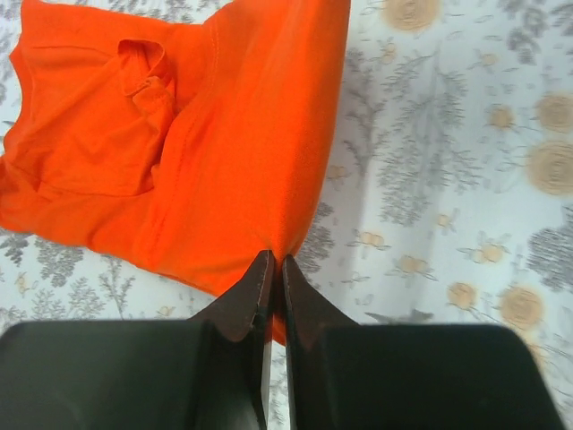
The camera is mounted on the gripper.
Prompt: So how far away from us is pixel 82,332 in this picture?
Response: 0.033 m

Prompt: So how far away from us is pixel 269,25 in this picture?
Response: 0.238 m

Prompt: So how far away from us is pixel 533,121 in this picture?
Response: 0.261 m

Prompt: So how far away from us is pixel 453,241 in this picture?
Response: 0.264 m

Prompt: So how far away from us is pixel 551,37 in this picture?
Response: 0.265 m

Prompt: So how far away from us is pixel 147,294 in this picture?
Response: 0.316 m

